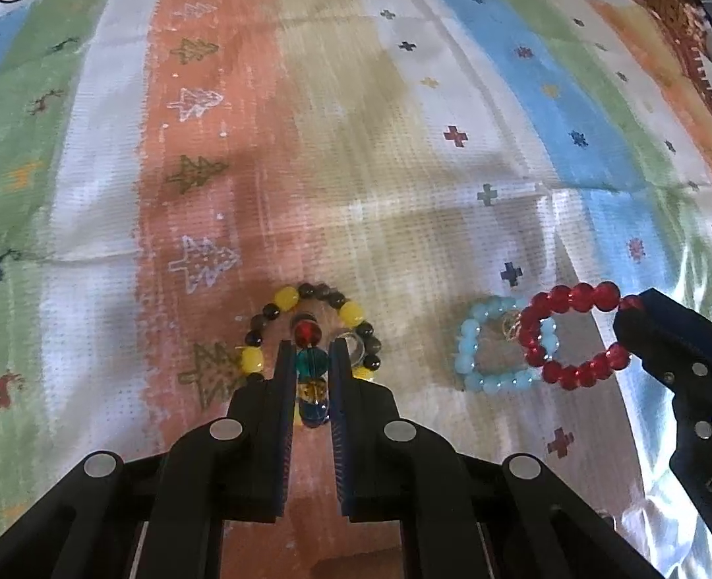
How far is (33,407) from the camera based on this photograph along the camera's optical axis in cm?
17.2

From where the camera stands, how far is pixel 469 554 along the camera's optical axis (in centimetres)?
4.8

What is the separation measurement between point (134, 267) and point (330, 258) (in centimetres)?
12.0

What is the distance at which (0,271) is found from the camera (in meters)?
0.191

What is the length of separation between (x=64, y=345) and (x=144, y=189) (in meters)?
0.115

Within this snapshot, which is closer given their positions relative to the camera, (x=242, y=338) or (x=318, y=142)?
(x=242, y=338)

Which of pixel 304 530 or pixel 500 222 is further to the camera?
pixel 500 222

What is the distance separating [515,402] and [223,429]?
0.658ft

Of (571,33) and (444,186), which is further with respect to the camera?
(571,33)

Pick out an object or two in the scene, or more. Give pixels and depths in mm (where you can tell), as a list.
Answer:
- red bracelet (571, 341)
- pale blue bracelet (492, 351)
- yellow-and-black bracelet (314, 331)
- striped cloth (106, 150): 238 mm

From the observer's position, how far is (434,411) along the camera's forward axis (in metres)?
0.221

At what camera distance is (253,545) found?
6.90 inches

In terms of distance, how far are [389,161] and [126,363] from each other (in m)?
0.211

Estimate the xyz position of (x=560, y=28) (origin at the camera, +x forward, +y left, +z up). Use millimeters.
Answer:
(410, -288, 336)

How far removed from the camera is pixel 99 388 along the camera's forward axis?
0.614 feet

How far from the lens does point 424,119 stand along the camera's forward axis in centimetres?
28.9

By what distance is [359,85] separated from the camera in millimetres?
295

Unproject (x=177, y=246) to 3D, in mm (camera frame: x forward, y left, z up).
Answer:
(227, 107, 25)
